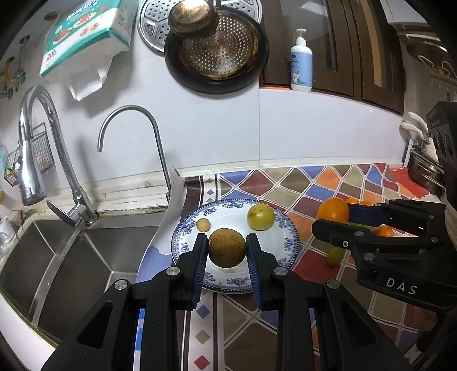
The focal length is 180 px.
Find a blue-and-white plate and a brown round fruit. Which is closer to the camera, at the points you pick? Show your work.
Blue-and-white plate: at (283, 228), depth ≈ 30.5 cm
Brown round fruit: at (227, 247), depth ≈ 10.6 cm
Compare the depths: 10.6 < 30.5
Closer to the camera: brown round fruit
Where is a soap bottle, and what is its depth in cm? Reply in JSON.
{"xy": [301, 61], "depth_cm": 31.9}
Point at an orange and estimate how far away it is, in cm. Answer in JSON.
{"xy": [333, 210], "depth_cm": 12.4}
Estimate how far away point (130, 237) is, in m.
0.35
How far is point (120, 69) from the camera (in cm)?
28.3
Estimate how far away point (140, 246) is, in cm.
32.8
